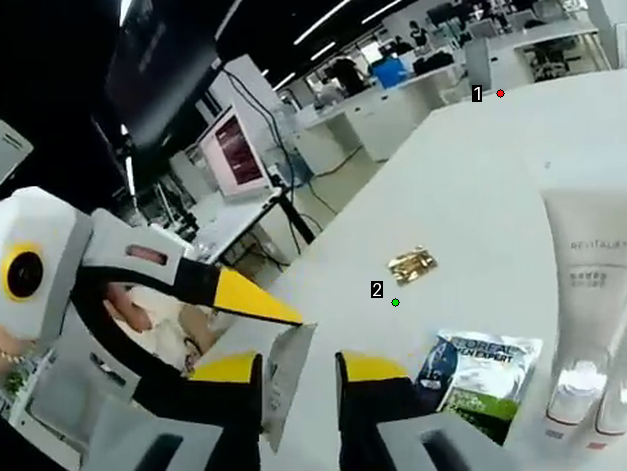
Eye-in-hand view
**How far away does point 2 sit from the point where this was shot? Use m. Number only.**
0.360

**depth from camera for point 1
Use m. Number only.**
0.726

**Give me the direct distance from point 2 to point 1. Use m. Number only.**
0.873

